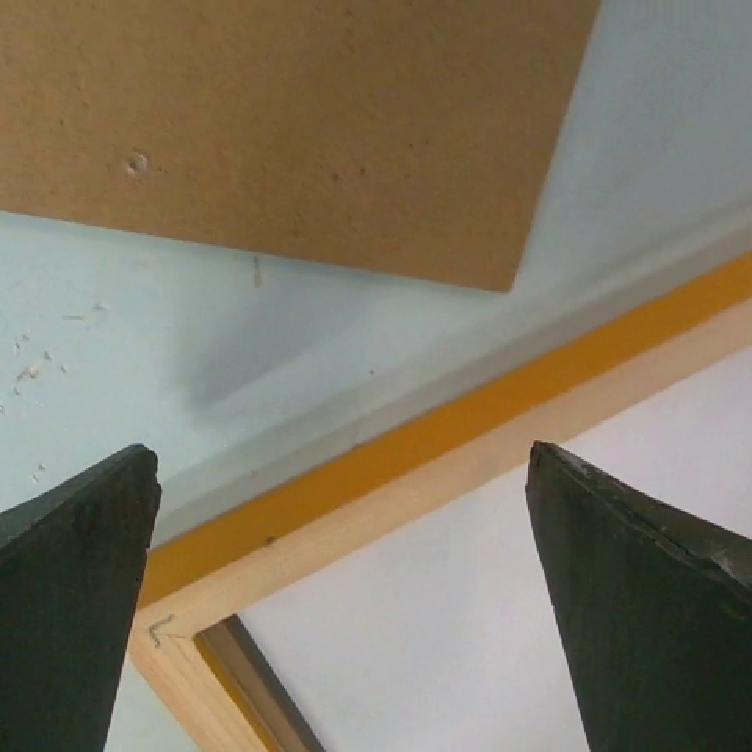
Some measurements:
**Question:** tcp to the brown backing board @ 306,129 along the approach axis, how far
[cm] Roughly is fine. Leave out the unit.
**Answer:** 5

